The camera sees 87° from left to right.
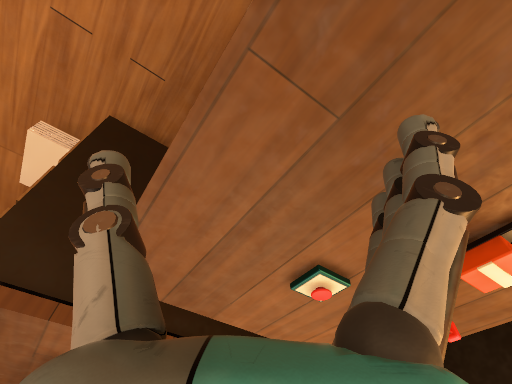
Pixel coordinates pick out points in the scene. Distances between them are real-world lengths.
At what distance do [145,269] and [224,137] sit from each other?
0.308 m

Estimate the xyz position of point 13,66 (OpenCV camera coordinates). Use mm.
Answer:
(-948, -490, 1060)

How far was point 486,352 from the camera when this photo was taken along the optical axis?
936 millimetres

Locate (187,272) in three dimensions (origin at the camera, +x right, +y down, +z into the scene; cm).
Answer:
(-14.7, 17.2, 58.1)

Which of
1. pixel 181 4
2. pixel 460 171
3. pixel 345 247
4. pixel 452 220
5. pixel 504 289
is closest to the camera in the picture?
pixel 452 220

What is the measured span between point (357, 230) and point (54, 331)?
27.46 inches

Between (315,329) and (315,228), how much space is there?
403 mm

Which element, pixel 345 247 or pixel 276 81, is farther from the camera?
pixel 345 247

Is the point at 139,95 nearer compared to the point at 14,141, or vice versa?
the point at 139,95

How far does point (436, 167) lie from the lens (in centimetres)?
7.4

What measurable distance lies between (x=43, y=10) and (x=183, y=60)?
486mm

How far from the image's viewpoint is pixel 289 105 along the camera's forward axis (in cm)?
33.6

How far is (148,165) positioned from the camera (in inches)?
42.62

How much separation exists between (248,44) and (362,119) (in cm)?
16.6

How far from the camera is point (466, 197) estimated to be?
0.065 meters

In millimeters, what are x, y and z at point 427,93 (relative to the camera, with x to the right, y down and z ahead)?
(203, -116, 320)

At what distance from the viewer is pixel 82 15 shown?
94.1cm

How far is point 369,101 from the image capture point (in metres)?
0.329

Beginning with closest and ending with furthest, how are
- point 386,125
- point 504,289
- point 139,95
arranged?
1. point 386,125
2. point 504,289
3. point 139,95

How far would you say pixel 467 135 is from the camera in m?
0.353

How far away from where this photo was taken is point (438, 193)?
6.6cm

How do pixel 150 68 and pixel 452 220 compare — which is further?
pixel 150 68

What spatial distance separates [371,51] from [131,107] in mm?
1097
